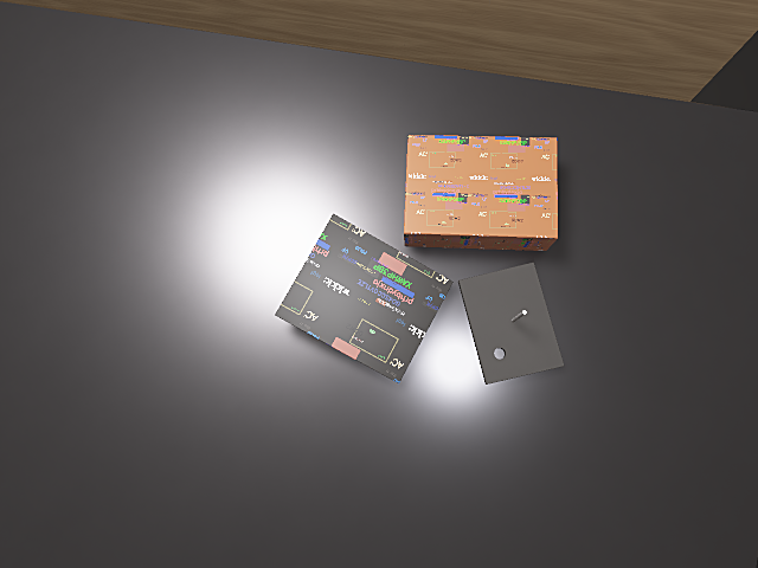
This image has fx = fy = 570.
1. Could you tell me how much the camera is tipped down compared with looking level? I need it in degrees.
About 79°
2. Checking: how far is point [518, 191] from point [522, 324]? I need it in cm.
About 15.0 cm
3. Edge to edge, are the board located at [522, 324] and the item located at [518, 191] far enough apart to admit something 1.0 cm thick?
Yes
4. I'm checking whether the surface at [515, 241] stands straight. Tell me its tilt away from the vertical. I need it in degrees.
About 1°
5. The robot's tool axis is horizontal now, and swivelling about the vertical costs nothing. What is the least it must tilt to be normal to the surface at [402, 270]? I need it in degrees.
About 78°
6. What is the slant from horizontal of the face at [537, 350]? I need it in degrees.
About 0°
